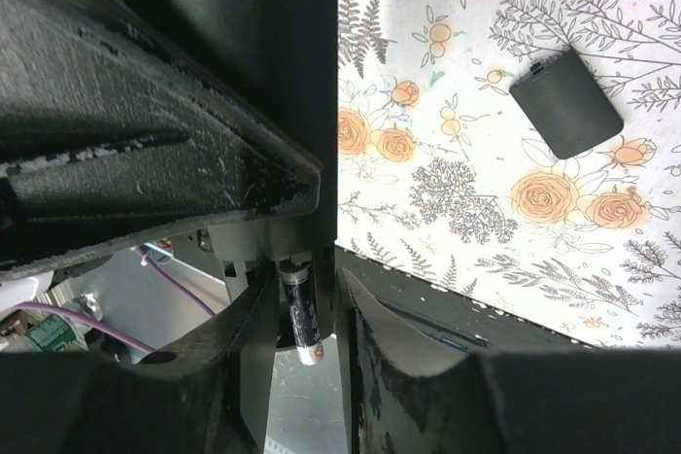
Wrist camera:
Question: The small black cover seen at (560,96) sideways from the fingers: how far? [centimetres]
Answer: right by 14.6 centimetres

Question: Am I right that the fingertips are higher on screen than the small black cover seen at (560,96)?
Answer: no

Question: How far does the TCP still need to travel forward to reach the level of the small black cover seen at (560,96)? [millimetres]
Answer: 130 millimetres

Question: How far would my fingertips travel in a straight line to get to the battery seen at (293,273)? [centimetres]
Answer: 1.8 centimetres

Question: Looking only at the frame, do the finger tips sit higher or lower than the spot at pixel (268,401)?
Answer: higher

